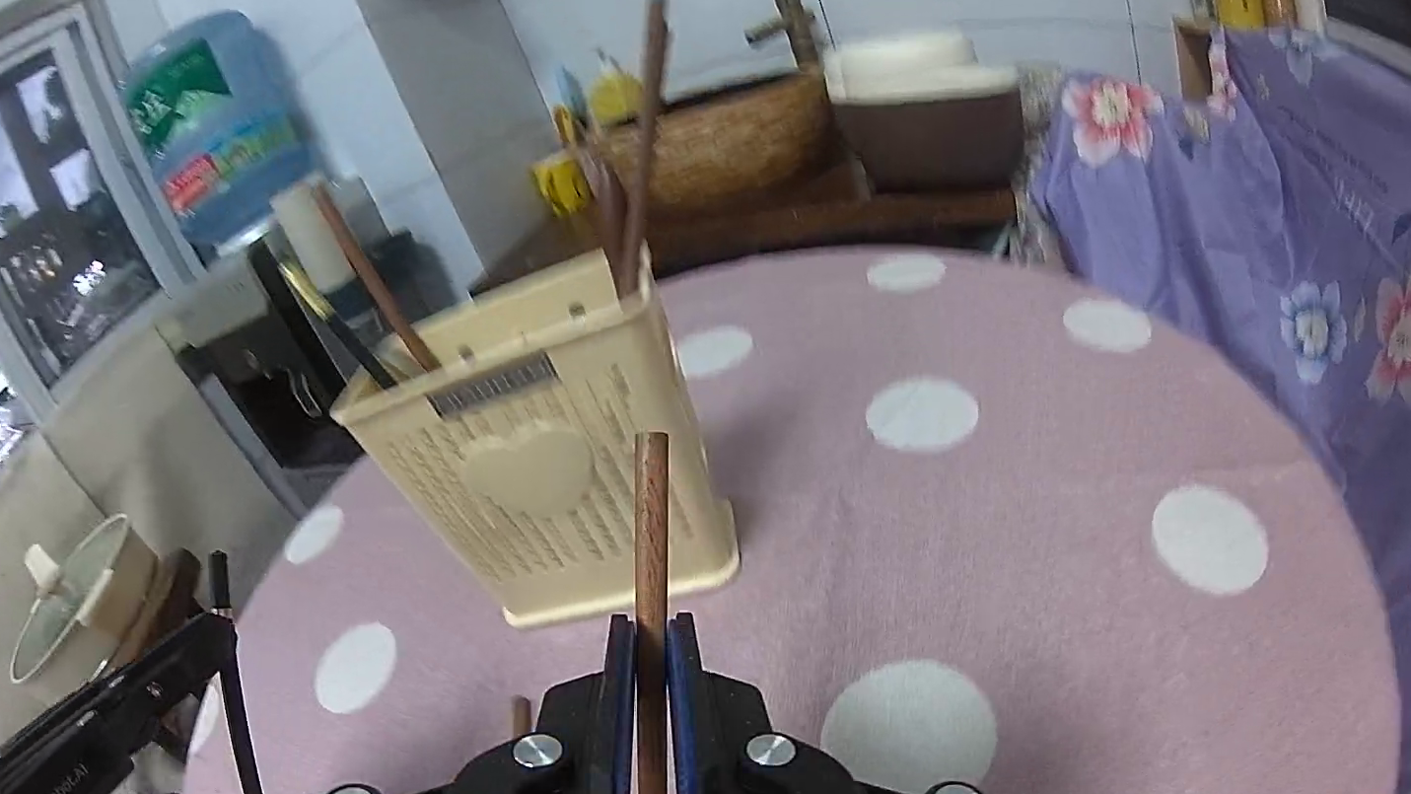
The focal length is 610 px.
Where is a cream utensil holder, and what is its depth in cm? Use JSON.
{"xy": [513, 445], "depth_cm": 23.9}
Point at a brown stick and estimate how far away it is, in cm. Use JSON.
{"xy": [360, 262], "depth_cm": 25.6}
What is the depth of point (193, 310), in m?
0.781
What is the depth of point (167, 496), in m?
0.826
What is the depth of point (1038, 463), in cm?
27.7
